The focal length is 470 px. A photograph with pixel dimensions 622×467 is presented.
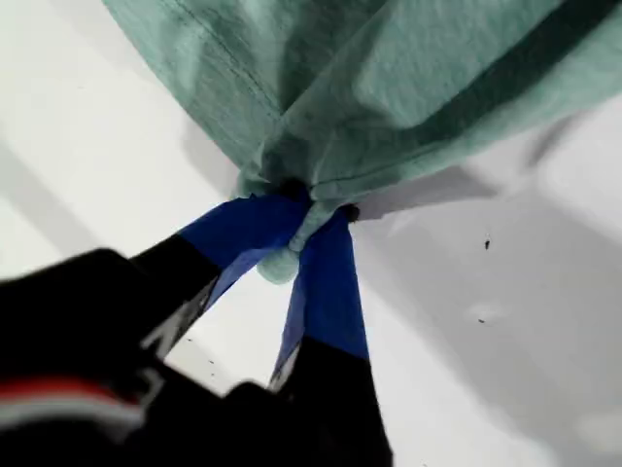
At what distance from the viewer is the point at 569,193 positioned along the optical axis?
12.0cm

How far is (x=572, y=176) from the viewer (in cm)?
11.7

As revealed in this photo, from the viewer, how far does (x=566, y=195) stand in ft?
0.396

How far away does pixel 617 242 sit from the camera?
122 millimetres
